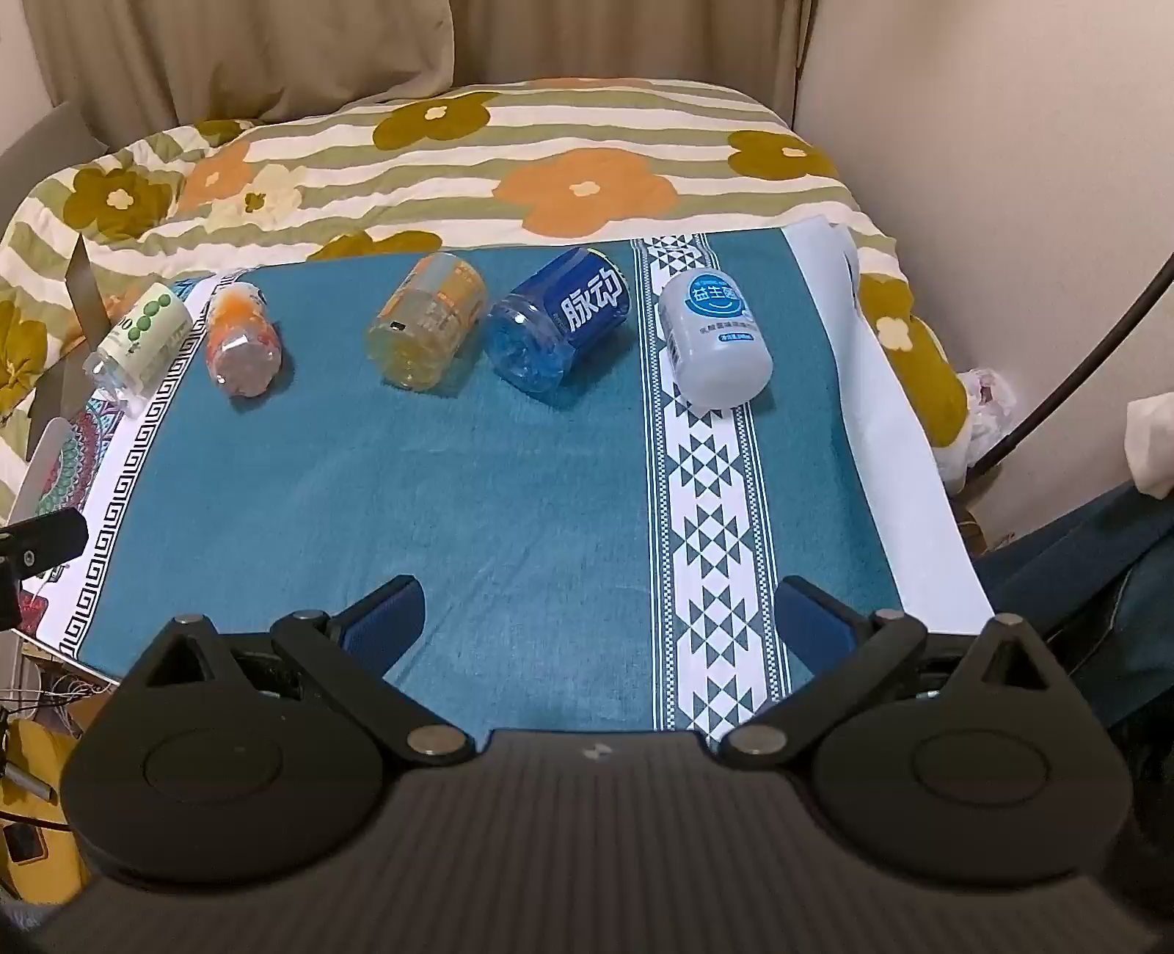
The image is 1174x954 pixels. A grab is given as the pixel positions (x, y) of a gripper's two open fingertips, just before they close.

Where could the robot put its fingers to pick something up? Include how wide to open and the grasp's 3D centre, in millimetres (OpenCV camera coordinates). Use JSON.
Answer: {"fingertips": [[643, 360], [771, 341]], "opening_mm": 88, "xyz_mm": [73, -64, 337]}

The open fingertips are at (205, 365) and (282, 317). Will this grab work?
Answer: Yes

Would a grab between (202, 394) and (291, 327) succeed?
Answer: Yes

